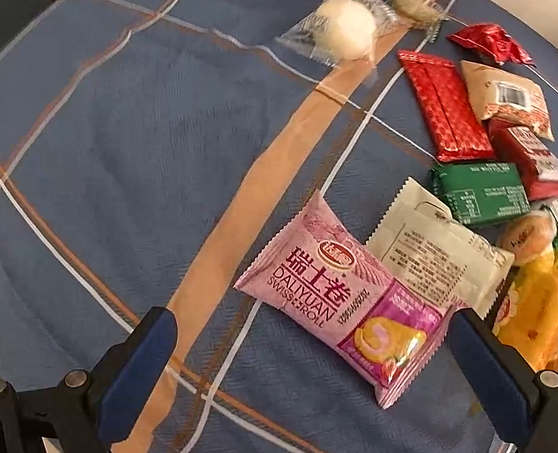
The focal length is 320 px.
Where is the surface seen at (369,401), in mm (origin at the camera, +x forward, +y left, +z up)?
(153, -47, -97)

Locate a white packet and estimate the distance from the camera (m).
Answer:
(438, 257), 0.158 m

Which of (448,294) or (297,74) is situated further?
(297,74)

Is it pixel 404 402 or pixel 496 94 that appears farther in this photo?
pixel 496 94

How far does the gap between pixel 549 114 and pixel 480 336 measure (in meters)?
0.32

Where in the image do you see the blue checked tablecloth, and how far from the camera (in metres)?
(113, 152), 0.199 metres

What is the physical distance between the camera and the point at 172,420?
0.14 m

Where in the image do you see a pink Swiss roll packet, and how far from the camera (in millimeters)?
(349, 304), 142 millimeters

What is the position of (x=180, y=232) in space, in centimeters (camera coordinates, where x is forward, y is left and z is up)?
(18.3, 5.8, -0.4)

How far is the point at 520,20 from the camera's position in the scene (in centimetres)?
31.5

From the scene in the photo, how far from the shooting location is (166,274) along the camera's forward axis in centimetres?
17.4

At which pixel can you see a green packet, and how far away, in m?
(480, 194), 0.176 m

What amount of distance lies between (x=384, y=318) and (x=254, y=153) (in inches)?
5.00

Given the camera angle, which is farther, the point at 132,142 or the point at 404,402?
the point at 132,142

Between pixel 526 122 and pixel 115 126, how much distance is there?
0.34 meters

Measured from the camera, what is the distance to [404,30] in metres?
0.26

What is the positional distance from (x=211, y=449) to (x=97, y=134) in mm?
218

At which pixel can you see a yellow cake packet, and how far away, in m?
(543, 309), 0.131 m

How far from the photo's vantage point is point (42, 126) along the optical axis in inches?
8.13

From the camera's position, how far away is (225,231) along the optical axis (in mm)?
184

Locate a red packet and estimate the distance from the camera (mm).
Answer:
[448, 105], 216 mm

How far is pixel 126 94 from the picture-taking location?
21.7 centimetres

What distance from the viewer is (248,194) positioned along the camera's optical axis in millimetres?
192
